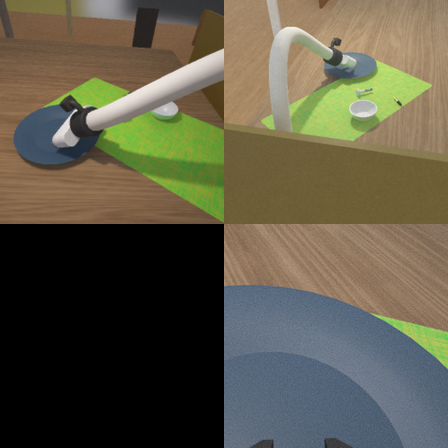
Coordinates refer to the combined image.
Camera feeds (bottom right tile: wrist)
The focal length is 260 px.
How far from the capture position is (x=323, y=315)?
0.198 metres

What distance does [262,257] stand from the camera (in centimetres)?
26.2

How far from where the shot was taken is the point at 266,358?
0.555 ft

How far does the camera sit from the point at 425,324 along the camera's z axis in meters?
0.257

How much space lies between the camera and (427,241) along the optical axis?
424 millimetres

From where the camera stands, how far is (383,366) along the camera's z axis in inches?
7.31

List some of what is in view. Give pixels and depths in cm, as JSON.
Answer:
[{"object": "plate", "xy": [280, 387], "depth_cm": 15.8}]

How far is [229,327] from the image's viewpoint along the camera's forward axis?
6.66 inches

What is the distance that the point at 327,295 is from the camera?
246mm
